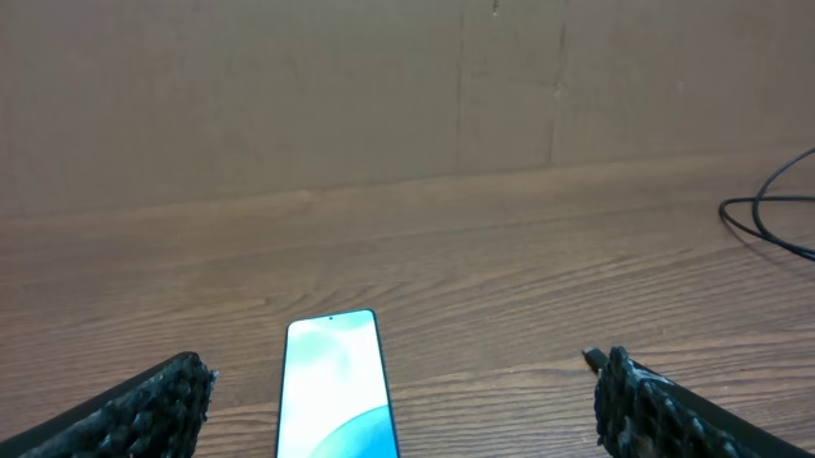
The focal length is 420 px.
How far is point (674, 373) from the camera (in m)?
0.298
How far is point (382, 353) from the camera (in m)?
0.327
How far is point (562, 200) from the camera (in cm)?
55.0
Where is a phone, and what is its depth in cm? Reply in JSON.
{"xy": [335, 417], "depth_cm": 27.0}
